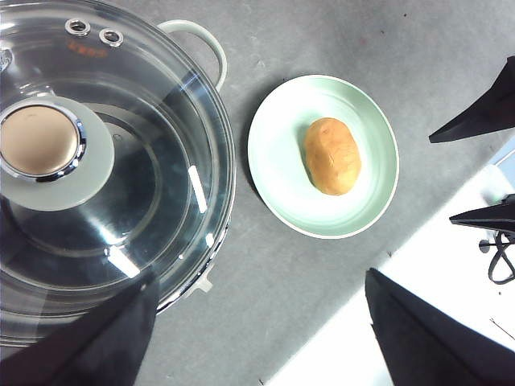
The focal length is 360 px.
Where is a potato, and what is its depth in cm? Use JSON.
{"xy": [333, 161], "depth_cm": 42.1}
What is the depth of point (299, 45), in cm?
48.6
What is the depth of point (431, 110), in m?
0.54
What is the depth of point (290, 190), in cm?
45.0
